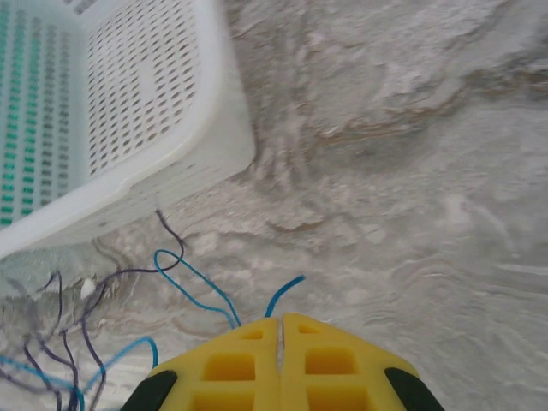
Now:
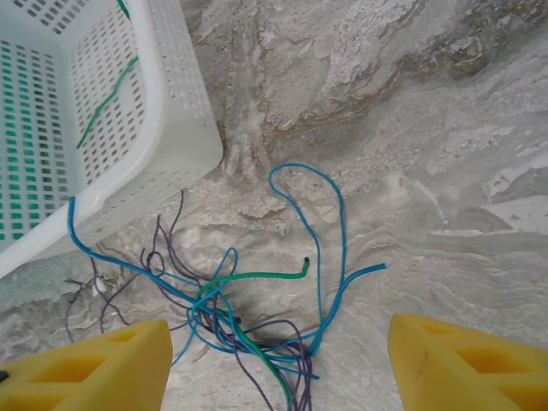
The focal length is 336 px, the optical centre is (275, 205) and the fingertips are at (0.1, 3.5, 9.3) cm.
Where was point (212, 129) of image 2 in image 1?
[247, 127]
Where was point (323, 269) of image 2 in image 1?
[362, 295]
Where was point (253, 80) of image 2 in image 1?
[295, 81]
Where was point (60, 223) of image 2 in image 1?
[69, 208]
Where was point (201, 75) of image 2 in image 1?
[239, 69]
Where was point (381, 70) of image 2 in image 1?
[446, 84]
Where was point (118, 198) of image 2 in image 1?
[141, 187]
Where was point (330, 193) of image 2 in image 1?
[378, 211]
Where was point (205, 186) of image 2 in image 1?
[228, 188]
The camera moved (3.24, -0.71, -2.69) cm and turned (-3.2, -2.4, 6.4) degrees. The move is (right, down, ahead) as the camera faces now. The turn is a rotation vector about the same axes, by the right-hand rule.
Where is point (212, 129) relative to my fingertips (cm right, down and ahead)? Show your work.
Match in image 1: (247, 127)
Lens distortion: small
Without the rotation = (247, 127) rotated by (3.2, 2.4, -6.4) degrees = (251, 110)
Disparity in x = 251 - 212 = 39 px
Pixels from centre = 251 - 275 = -24 px
Depth = (focal length × move right - pixels from centre × move ahead) / disparity = (336 × 3.24 - (-24) × (-2.69)) / 39 = (1088.64 - 64.56) / 39 = 1024.08 / 39 = 26.3 cm
Right of the camera = (x - centre x) × depth / focal length = (212 - 275) × 26.3 / 336 = -4.9 cm
Down from the camera = (y - centre y) × depth / focal length = (129 - 205) × 26.3 / 336 = -5.9 cm
From the fingertips = (right, down, depth) - fingertips = (-4.9, -5.9, 26.3) - (0.1, 3.5, 9.3) = (-5.0, -9.4, 17.0) cm
Between the fingers? no
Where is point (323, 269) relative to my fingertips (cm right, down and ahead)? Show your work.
Match in image 1: (362, 295)
Lens distortion: small
Without the rotation = (362, 295) rotated by (3.2, 2.4, -6.4) degrees = (384, 265)
Disparity in x = 384 - 323 = 61 px
Pixels from centre = 384 - 275 = 109 px
Depth = (focal length × move right - pixels from centre × move ahead) / disparity = (336 × 3.24 - 109 × (-2.69)) / 61 = (1088.64 - (-293.21)) / 61 = 1381.85 / 61 = 22.7 cm
Right of the camera = (x - centre x) × depth / focal length = (323 - 275) × 22.7 / 336 = 3.2 cm
Down from the camera = (y - centre y) × depth / focal length = (269 - 205) × 22.7 / 336 = 4.3 cm
From the fingertips = (right, down, depth) - fingertips = (3.2, 4.3, 22.7) - (0.1, 3.5, 9.3) = (3.1, 0.8, 13.4) cm
Between the fingers? no
